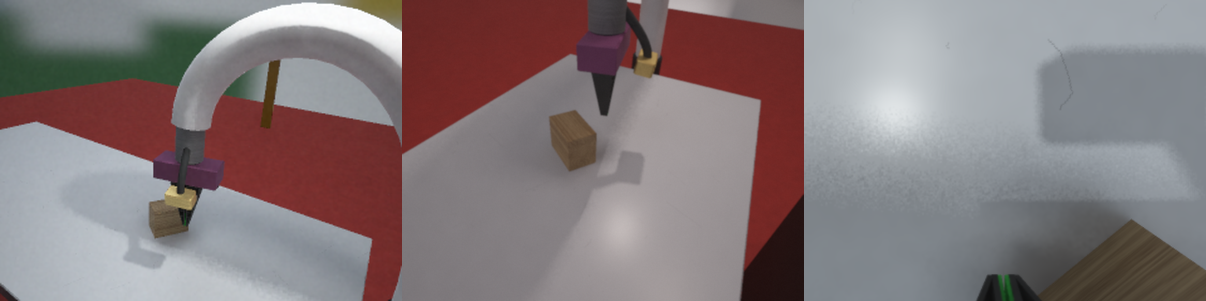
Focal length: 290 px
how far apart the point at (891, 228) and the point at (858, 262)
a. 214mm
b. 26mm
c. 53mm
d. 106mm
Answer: b. 26mm
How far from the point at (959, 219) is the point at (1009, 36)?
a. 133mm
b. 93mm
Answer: b. 93mm
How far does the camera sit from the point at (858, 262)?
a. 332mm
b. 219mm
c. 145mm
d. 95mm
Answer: c. 145mm
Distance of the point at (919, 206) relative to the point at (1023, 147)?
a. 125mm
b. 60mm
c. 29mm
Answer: b. 60mm
